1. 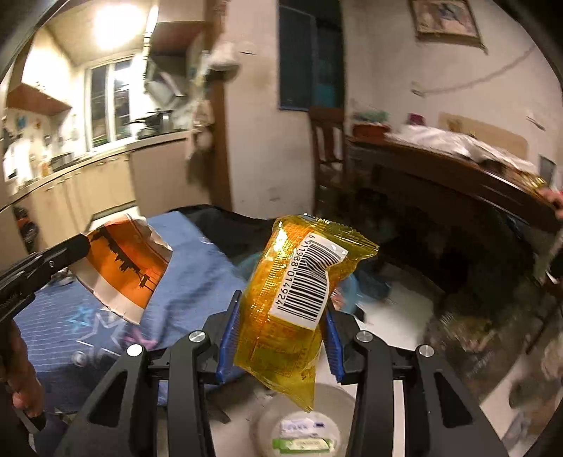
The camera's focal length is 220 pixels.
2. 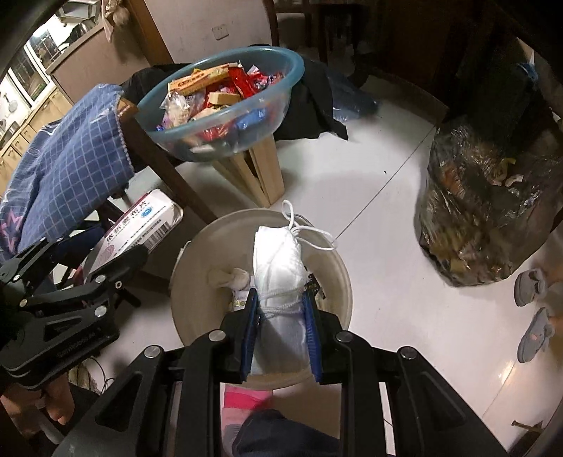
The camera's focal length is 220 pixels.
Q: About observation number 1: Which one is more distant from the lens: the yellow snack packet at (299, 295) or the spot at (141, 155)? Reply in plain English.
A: The more distant is the spot at (141, 155).
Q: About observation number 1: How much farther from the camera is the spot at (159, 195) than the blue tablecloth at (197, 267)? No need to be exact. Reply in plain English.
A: 748 millimetres more distance.
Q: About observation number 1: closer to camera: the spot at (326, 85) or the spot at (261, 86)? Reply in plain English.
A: The spot at (261, 86) is in front.
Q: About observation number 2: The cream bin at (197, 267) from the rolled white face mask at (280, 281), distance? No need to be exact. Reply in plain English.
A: They're about 257 millimetres apart.
